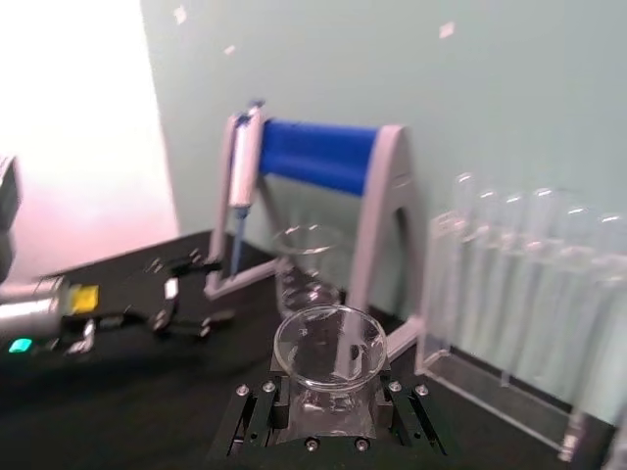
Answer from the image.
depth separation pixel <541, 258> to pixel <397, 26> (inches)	4.3
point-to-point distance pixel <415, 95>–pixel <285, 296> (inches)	11.7
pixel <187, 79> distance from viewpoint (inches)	32.6
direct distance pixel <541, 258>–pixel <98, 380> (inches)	18.7
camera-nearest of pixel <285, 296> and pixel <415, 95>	pixel <415, 95>
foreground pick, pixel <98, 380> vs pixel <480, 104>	pixel <480, 104>
